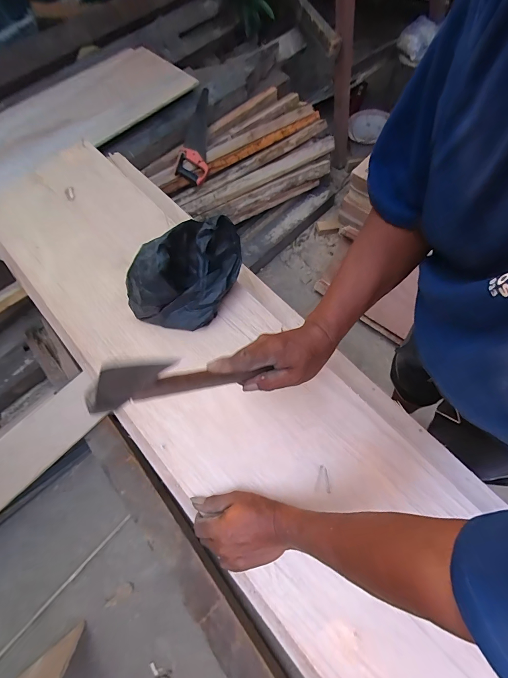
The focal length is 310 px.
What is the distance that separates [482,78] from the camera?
0.20m

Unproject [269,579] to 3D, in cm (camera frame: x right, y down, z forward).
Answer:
(2.2, 33.4, 43.3)

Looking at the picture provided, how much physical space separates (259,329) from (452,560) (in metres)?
0.40

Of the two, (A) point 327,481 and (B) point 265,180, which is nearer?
(A) point 327,481

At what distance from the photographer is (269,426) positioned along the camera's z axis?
0.50 meters

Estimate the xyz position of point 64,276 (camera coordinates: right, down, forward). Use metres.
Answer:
(-0.386, -0.127, 0.635)

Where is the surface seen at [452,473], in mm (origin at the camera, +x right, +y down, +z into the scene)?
(330, 223, 517)

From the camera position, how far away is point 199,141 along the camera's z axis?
1.35m

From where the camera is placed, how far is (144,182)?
2.655ft

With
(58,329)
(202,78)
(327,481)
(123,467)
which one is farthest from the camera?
(202,78)

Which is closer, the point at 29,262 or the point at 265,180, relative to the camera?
the point at 29,262

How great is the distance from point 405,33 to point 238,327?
5.787 ft

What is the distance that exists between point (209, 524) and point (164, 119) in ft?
4.76

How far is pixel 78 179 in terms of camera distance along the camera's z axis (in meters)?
0.71

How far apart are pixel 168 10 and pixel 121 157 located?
104.3cm

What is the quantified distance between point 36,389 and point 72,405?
1.009 feet

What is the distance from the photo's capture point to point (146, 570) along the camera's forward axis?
41.36 inches

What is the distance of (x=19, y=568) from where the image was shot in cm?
106.2

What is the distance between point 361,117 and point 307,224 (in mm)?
712

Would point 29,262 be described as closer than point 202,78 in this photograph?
Yes

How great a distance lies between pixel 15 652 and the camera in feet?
3.19

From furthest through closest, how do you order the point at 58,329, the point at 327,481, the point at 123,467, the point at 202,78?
1. the point at 202,78
2. the point at 123,467
3. the point at 58,329
4. the point at 327,481

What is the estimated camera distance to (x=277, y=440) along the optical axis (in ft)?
1.63
